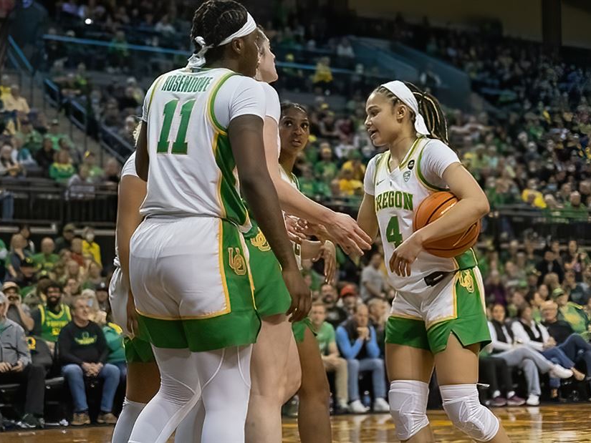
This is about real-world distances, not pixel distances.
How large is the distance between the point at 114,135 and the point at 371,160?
9178 millimetres

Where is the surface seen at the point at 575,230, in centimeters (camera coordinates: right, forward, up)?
(298, 1032, -9)

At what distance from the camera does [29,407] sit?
7.99 m

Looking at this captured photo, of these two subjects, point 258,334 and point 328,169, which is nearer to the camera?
point 258,334

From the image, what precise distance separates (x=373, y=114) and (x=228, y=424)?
6.55 feet

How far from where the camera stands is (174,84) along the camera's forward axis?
2.96m

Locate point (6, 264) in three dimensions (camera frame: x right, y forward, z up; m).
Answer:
(-2.81, 9.17, -0.42)

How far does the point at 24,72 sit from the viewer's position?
516 inches

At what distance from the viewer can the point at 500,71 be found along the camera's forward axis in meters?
15.3

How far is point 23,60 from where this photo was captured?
13.3 meters

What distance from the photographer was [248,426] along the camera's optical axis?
3.05 m

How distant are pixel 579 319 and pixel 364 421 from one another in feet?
8.65

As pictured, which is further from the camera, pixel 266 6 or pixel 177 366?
pixel 266 6

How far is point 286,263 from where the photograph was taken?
9.05 feet

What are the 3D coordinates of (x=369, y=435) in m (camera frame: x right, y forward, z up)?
(0.54, 7.08, -1.58)

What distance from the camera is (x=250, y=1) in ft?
49.4

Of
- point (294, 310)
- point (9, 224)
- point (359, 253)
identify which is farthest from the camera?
point (9, 224)

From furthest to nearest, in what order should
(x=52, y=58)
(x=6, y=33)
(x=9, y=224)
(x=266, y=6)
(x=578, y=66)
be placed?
(x=266, y=6) → (x=52, y=58) → (x=6, y=33) → (x=9, y=224) → (x=578, y=66)

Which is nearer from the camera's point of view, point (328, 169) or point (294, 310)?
point (294, 310)

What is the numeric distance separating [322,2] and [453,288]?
48.4ft

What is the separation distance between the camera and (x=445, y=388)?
13.0ft

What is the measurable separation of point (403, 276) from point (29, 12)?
11.7 metres

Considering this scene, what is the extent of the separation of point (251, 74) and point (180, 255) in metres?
0.68
